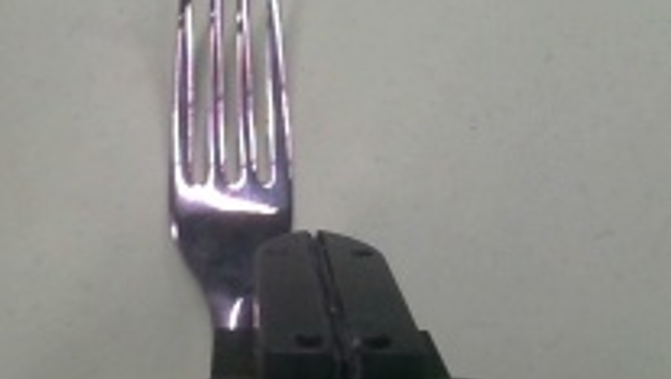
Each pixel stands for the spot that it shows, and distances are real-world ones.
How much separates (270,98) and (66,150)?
0.142 feet

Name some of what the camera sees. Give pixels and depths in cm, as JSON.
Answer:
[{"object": "green tray", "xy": [607, 108], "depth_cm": 16.2}, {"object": "silver fork", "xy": [228, 108], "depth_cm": 14.7}]

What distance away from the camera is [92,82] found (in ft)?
0.472

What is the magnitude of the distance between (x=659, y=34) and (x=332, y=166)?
0.081m

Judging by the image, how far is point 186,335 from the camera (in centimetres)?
13.0

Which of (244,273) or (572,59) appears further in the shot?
(572,59)

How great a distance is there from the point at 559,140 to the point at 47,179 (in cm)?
10.7

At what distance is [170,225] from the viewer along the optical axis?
0.137 m

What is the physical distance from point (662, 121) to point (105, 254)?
121 mm

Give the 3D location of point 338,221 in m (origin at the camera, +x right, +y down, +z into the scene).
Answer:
(0.000, 0.007, 0.143)

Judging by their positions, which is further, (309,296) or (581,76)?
(581,76)

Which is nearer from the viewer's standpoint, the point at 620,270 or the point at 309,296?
the point at 309,296

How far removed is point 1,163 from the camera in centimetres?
13.5

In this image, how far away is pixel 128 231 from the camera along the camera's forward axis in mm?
135

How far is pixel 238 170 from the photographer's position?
0.467 ft

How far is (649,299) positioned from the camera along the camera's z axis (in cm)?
14.8

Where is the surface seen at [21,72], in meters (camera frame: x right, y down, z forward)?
(-0.066, -0.025, 0.142)

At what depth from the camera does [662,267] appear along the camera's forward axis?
0.496ft
